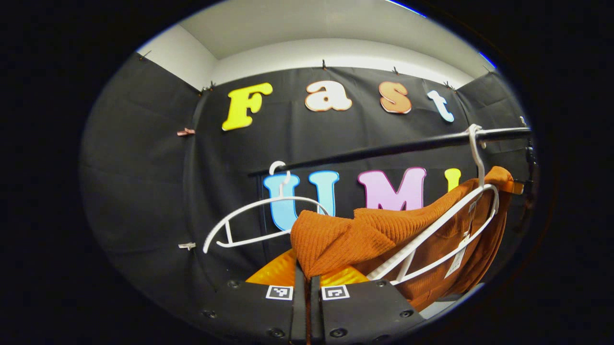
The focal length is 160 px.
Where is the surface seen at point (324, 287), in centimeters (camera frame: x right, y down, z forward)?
(0.9, 6.9, 6.0)

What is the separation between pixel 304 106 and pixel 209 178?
60.5 cm

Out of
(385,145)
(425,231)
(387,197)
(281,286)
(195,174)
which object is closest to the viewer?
(281,286)

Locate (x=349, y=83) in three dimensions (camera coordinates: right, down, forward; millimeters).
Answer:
(222, -533, 643)

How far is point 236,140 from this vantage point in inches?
25.88

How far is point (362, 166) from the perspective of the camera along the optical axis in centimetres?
57.1

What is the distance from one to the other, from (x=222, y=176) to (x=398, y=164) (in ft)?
2.553

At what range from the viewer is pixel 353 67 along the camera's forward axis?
667 millimetres

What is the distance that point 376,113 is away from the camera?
1.966 ft

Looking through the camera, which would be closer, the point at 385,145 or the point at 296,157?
the point at 385,145

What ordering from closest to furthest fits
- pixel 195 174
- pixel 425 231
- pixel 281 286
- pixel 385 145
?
pixel 281 286, pixel 425 231, pixel 385 145, pixel 195 174

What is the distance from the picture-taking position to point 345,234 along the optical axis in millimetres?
107

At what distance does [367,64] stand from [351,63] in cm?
10.2

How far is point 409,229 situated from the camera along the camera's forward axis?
0.101 m

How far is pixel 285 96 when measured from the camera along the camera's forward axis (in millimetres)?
667

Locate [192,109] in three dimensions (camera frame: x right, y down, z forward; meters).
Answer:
(-0.768, -0.497, 0.726)

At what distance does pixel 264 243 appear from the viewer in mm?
580

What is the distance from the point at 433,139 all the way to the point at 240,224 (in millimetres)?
715

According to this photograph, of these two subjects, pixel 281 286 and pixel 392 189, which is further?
pixel 392 189

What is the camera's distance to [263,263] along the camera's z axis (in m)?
0.580

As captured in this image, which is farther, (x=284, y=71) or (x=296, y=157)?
(x=284, y=71)

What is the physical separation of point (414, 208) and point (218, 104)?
1.198 m

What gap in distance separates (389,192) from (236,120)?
31.64 inches
